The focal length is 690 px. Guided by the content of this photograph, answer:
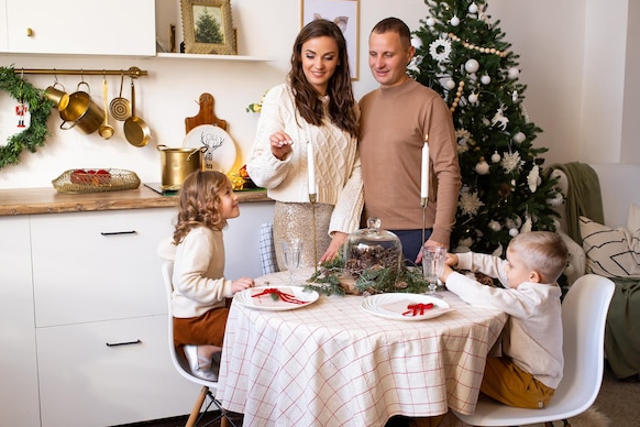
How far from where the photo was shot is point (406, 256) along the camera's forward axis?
253cm

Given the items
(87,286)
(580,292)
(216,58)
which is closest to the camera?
(580,292)

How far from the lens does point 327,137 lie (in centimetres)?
252

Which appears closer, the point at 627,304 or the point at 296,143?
the point at 296,143

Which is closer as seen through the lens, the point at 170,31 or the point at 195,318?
the point at 195,318

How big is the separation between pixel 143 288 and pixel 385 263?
1123 millimetres

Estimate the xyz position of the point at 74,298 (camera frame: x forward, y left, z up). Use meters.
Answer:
(2.67, 0.95, -0.33)

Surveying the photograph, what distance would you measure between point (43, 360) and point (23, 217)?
55 centimetres

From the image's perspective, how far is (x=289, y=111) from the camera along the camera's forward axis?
2488 millimetres

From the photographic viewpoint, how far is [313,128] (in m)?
2.50

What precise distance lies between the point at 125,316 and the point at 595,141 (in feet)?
9.47

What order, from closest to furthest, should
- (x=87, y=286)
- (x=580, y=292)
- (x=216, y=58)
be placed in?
(x=580, y=292)
(x=87, y=286)
(x=216, y=58)

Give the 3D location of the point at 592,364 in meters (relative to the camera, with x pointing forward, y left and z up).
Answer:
(2.04, -0.80, -0.45)

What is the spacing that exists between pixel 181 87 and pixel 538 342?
2.08 meters

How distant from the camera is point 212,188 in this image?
7.35 ft

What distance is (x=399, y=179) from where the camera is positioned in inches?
98.8

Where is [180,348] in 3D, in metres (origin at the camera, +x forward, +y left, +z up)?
(2.30, 0.46, -0.45)

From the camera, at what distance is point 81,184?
112 inches

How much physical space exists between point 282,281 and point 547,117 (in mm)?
2524

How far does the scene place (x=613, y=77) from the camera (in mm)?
3974

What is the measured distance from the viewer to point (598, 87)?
406 centimetres

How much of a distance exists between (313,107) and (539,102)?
206 cm

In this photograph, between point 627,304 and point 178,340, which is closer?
point 178,340
